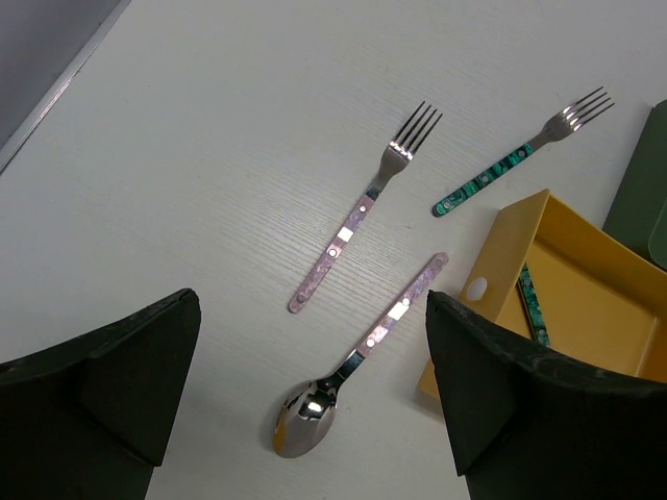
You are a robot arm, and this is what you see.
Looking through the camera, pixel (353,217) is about 35.1 cm away.
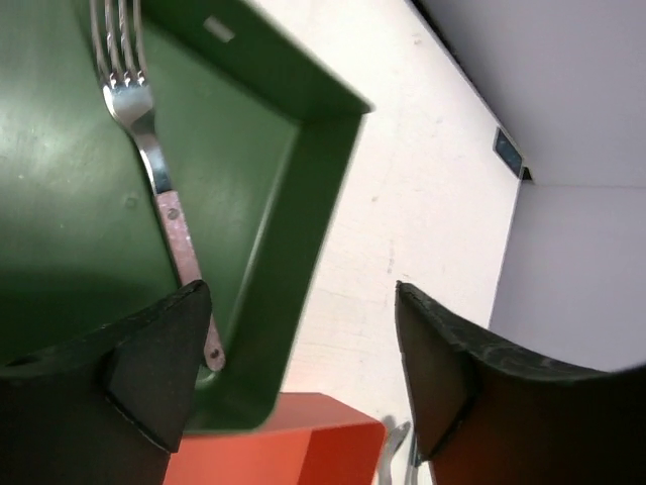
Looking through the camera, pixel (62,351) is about 8.2 cm away.
